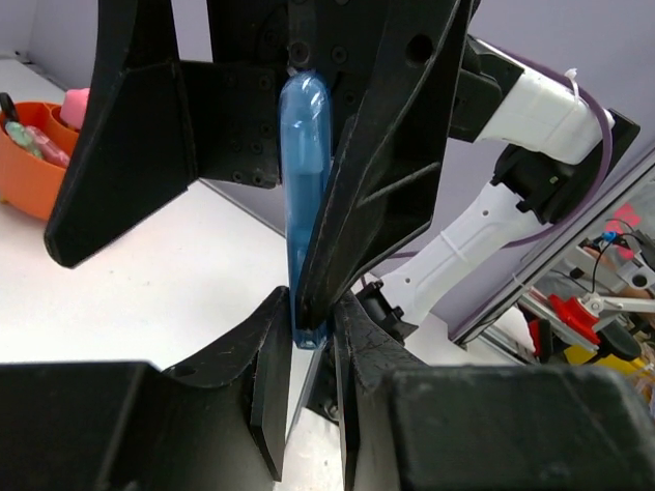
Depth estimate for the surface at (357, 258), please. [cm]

Approximately 12.3 cm.

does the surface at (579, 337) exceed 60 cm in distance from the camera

Yes.

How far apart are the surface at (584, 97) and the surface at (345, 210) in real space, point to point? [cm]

Approximately 35.9 cm.

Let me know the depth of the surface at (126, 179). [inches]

Approximately 5.5 in.

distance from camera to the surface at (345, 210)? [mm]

Approximately 104 mm.

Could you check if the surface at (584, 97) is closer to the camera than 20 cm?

No.

